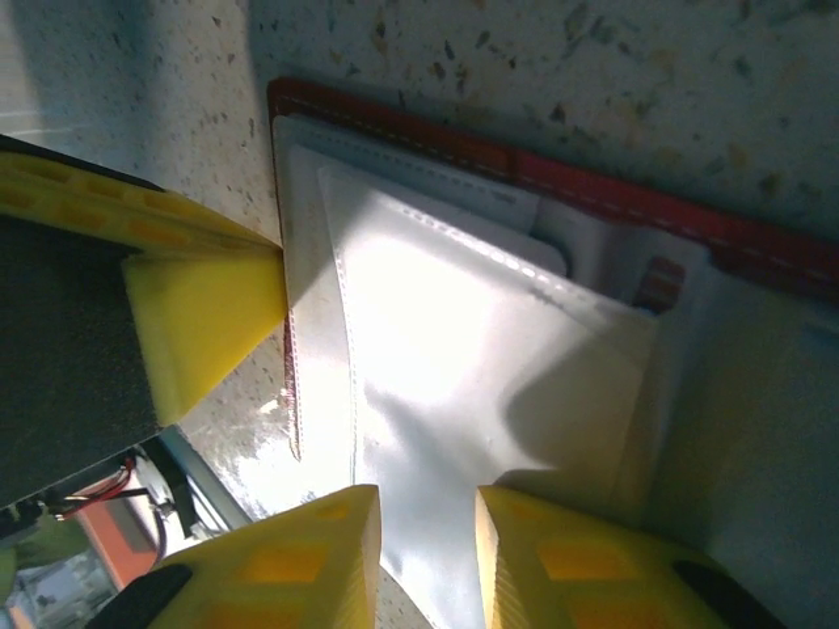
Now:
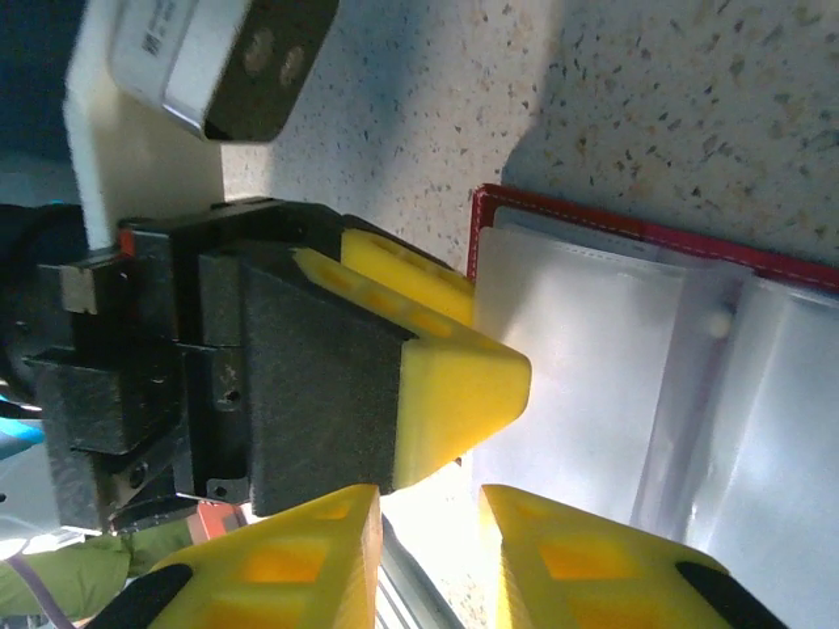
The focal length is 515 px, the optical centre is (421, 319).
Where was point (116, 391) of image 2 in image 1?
out of view
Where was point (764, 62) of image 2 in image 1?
out of view
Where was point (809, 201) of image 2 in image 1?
[749, 127]
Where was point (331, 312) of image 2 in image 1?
moved
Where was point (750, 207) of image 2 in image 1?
[647, 140]
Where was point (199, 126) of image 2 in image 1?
out of view
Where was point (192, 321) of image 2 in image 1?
out of view
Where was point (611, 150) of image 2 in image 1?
[423, 43]
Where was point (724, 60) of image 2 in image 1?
out of view
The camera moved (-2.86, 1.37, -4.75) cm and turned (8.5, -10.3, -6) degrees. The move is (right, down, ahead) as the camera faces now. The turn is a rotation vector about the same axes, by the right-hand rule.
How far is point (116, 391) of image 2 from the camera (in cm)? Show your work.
Same point in image 1: out of view, so can't triangulate
Estimated depth ≈ 9.8 cm
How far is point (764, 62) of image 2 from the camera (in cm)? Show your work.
Same point in image 1: out of view, so can't triangulate
Estimated depth ≈ 9.3 cm
